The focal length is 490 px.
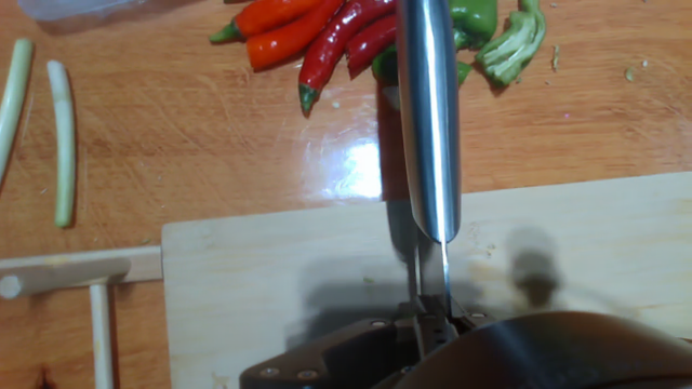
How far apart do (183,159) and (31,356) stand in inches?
5.71

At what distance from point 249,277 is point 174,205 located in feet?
0.216

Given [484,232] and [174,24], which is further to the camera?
[174,24]

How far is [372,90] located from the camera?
30.1 centimetres

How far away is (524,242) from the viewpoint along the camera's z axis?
0.280 m

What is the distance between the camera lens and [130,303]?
0.290 m

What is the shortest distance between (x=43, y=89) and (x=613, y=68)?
35.0cm

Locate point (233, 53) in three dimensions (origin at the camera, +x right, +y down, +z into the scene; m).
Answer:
(-0.074, -0.088, 0.302)

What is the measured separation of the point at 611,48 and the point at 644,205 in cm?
10.0

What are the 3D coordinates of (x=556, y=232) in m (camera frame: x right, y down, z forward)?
(0.116, 0.021, 0.280)

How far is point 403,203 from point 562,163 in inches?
4.05

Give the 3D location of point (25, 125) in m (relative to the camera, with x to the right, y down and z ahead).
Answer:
(-0.198, -0.043, 0.297)

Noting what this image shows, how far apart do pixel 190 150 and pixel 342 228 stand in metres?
0.105

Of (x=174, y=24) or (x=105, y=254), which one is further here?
(x=174, y=24)

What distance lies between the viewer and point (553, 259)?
0.279m

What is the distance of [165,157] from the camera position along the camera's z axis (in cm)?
29.7

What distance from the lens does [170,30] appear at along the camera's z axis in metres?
0.302

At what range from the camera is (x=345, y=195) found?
0.296 m

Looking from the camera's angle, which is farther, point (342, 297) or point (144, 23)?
point (144, 23)

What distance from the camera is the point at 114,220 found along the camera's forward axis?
29.4 centimetres

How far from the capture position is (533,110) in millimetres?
301
